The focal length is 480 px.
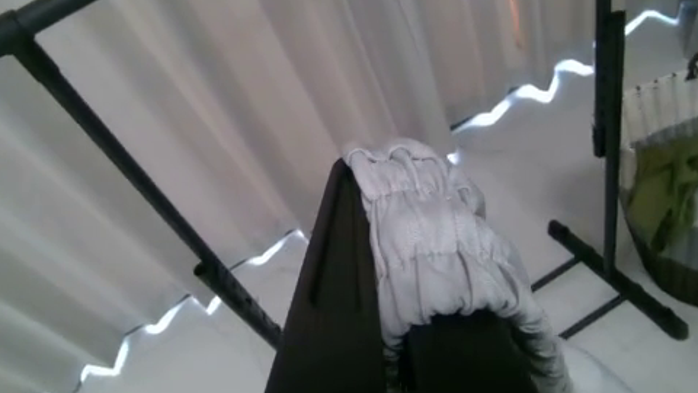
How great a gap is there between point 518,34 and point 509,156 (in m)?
0.430

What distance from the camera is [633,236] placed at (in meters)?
1.185

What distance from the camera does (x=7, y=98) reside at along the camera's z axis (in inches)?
40.26

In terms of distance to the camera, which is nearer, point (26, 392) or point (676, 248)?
point (676, 248)

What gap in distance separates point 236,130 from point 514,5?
100.0cm

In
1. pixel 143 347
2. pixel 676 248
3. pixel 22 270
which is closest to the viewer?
pixel 676 248

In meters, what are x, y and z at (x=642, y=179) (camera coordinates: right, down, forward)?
(0.527, -0.031, 0.861)

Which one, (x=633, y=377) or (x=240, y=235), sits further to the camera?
(x=240, y=235)

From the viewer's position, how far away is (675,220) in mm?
864

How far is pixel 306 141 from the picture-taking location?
1.505m

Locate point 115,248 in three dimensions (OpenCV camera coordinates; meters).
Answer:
(-0.705, 0.156, 1.393)

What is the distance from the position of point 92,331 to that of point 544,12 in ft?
6.082

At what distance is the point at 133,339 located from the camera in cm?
162.8

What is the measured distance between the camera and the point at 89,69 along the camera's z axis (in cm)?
108.5

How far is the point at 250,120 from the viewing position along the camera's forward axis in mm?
1355

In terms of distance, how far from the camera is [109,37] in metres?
1.063

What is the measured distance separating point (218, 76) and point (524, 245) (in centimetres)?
98.6

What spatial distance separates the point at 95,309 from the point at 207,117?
770 mm

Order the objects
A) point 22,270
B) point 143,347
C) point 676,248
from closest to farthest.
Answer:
1. point 676,248
2. point 22,270
3. point 143,347

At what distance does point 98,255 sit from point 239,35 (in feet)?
2.568

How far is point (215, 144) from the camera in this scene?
136.3 cm

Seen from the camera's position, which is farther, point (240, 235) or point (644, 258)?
point (240, 235)

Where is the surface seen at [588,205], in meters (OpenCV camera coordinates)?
(0.700, 0.027, 1.403)
